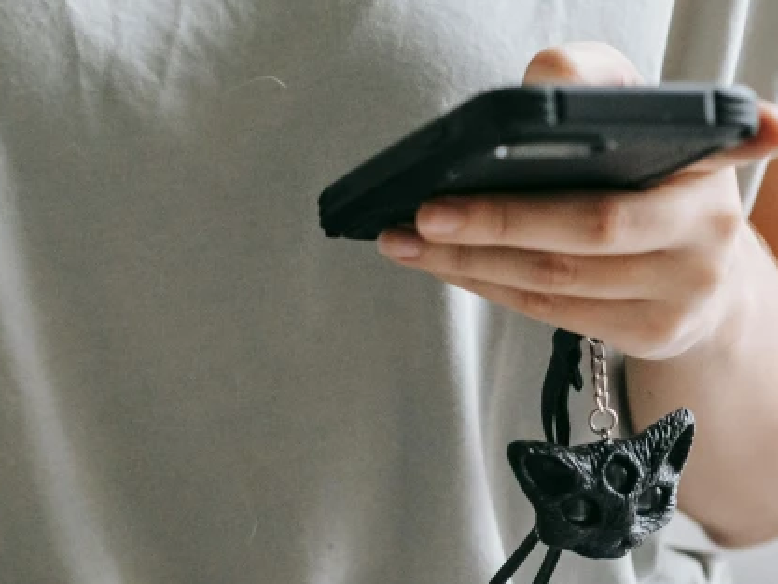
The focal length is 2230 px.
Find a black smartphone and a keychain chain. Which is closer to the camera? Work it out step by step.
Black smartphone: at (540, 148), depth: about 61.8 cm
Keychain chain: at (601, 405), depth: about 77.3 cm
Comparison: 61.8 < 77.3
Closer: black smartphone
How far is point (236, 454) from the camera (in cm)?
81.1
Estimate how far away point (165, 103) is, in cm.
78.1
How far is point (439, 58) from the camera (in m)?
0.778
